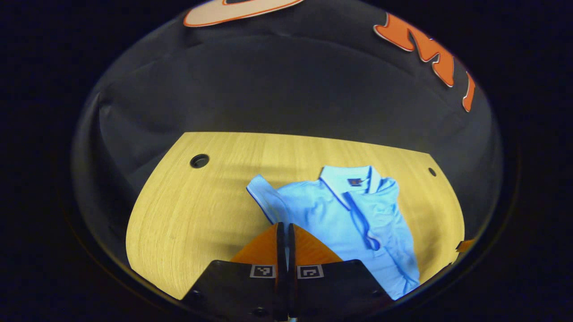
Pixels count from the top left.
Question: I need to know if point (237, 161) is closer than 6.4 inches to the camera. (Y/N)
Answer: N

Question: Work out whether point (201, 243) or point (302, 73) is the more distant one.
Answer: Point (302, 73)

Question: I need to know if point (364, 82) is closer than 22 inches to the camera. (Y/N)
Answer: Y

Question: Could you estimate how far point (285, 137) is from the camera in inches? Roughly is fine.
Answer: About 17 inches

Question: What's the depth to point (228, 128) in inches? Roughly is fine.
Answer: About 16 inches

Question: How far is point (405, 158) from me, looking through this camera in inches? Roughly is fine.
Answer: About 15 inches

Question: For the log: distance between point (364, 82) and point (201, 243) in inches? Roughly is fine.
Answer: About 20 inches

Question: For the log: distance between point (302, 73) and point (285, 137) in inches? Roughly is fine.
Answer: About 9 inches

